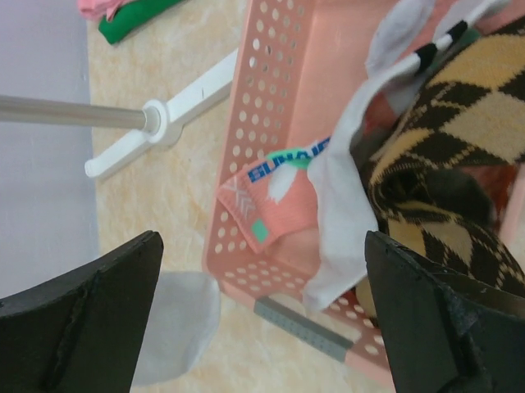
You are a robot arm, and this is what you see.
Query: how far is the clipped sock seen at [267, 196] away from the gripper tips
A rough figure will do.
Result: 17 cm.
